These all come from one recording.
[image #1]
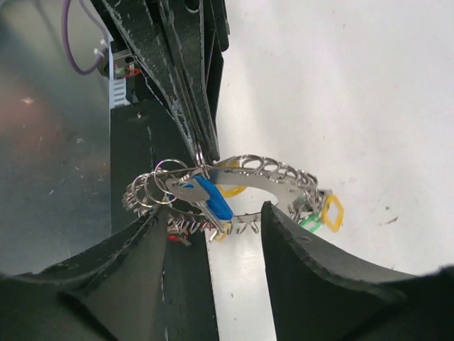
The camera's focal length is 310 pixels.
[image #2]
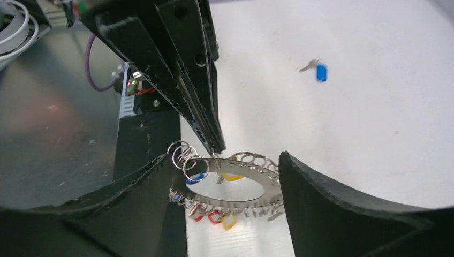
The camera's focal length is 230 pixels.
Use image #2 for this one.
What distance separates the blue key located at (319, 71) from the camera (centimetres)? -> 51.0
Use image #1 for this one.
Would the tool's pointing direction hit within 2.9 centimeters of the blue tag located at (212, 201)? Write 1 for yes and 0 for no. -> 1
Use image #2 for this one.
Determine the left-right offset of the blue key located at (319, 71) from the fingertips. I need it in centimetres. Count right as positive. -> 20.6
